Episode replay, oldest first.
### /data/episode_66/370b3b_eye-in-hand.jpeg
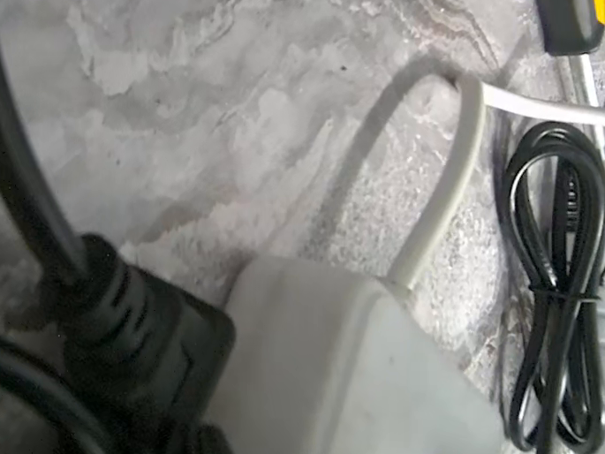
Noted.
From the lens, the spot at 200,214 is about 0.099 m away.
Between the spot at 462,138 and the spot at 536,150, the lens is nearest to the spot at 462,138.
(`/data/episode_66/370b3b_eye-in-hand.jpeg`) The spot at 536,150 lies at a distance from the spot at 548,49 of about 0.039 m.
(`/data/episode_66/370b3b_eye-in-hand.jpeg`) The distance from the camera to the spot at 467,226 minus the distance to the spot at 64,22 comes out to 0.136 m.
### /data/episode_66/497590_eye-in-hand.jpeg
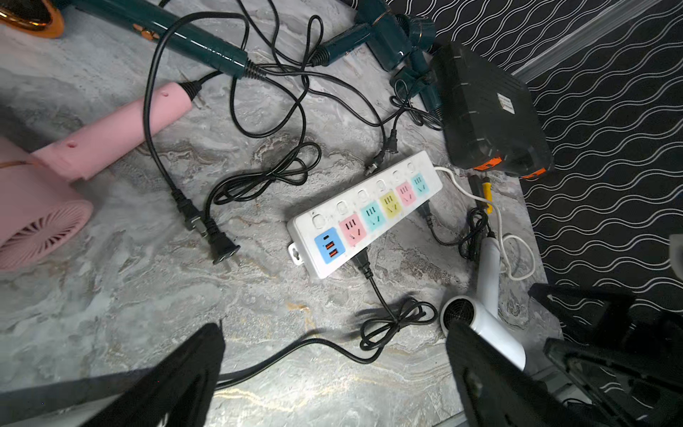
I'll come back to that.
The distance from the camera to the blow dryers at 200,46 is 0.273 m.
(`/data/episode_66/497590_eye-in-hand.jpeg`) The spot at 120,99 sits 0.255 m from the camera.
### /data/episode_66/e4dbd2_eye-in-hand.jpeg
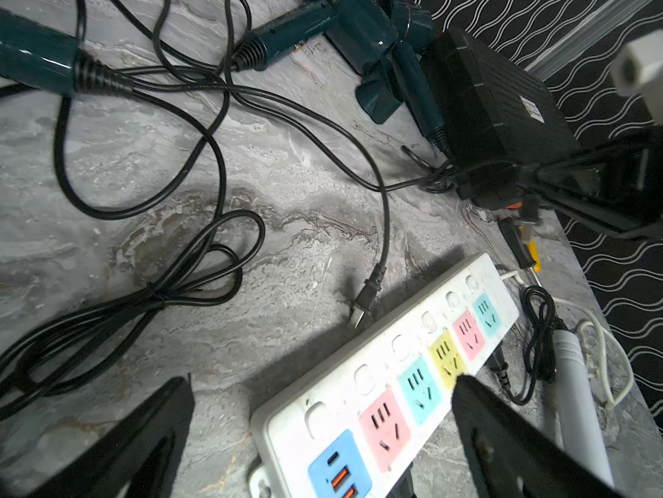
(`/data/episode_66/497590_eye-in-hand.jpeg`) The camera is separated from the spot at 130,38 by 0.275 m.
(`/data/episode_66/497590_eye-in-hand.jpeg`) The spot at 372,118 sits 0.442 m from the camera.
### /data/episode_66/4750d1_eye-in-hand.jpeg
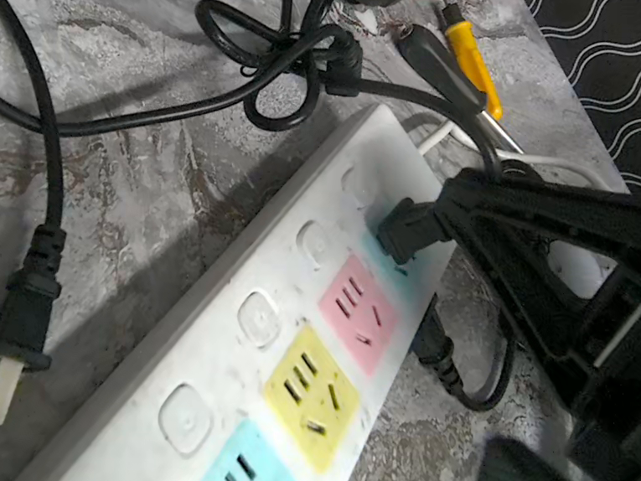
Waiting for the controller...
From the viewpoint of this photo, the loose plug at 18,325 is 0.150 m away.
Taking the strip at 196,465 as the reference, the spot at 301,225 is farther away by 0.062 m.
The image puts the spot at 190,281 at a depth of 0.216 m.
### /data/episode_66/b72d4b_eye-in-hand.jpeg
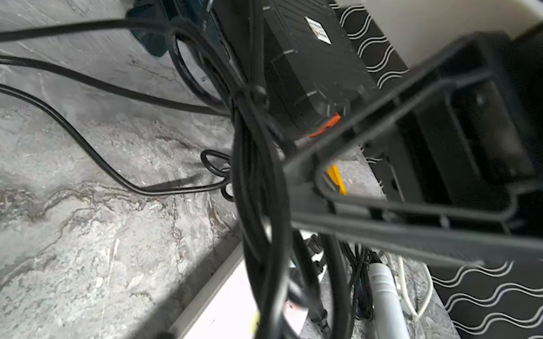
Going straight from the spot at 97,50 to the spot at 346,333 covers 0.288 m.
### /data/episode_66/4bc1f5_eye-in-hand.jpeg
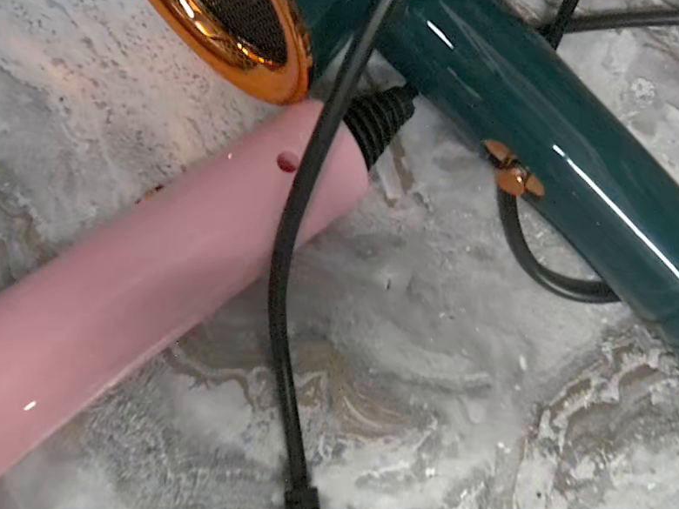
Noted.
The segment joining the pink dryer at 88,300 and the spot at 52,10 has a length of 0.099 m.
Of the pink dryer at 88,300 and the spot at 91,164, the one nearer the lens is the pink dryer at 88,300.
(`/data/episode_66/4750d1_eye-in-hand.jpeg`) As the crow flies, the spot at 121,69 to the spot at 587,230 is 0.184 m.
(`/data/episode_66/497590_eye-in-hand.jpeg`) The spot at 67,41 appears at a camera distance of 0.245 m.
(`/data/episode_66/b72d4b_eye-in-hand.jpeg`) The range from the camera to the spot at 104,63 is 0.282 m.
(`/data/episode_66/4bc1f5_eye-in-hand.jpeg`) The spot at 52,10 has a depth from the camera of 0.190 m.
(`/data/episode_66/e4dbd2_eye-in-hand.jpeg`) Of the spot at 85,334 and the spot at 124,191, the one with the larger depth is the spot at 124,191.
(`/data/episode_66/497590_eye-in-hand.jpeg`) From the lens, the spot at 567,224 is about 0.631 m away.
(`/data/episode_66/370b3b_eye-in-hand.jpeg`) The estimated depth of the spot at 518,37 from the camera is 0.220 m.
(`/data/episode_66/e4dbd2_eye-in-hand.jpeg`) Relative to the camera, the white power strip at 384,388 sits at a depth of 0.200 m.
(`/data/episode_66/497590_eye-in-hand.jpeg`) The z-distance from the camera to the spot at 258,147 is 0.318 m.
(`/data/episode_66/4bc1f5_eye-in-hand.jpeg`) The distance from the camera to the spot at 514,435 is 0.182 m.
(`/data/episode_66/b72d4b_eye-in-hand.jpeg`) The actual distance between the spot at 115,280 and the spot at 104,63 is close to 0.178 m.
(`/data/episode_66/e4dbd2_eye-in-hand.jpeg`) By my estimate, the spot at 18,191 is 0.149 m from the camera.
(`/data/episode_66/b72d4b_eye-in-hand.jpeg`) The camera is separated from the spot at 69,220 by 0.203 m.
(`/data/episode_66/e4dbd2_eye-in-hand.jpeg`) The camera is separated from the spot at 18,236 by 0.144 m.
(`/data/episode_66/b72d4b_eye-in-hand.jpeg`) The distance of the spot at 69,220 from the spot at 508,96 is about 0.226 m.
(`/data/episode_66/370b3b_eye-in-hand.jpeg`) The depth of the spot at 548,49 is 0.244 m.
